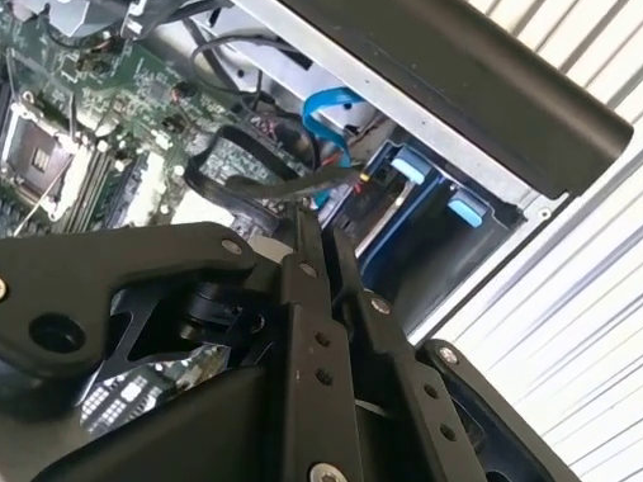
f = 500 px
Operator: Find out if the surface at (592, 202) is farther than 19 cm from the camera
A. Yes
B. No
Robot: A
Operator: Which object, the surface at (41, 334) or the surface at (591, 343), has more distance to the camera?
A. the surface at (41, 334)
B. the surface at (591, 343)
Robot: B
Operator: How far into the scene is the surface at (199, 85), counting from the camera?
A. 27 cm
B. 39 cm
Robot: B
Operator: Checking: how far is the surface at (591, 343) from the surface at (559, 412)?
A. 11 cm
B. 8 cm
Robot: B
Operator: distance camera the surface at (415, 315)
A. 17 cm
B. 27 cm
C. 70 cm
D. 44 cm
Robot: B
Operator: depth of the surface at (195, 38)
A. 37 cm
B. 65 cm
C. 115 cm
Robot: A
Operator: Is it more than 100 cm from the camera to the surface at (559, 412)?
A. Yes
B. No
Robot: B
